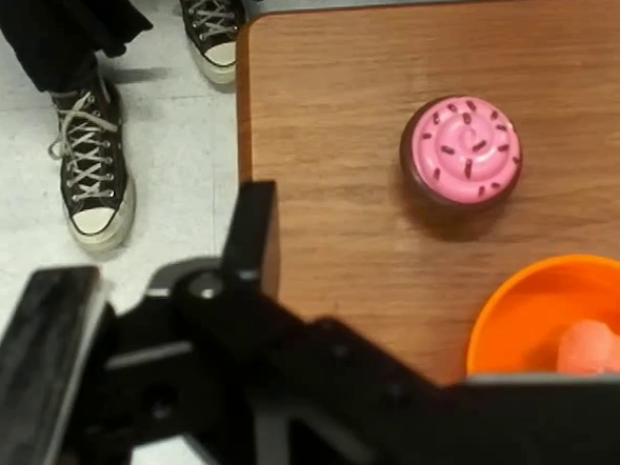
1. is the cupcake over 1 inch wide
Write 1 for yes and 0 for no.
1
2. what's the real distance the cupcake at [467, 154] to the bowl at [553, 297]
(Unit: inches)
I'd say 3.0 inches.
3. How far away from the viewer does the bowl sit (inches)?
12.7 inches, roughly.
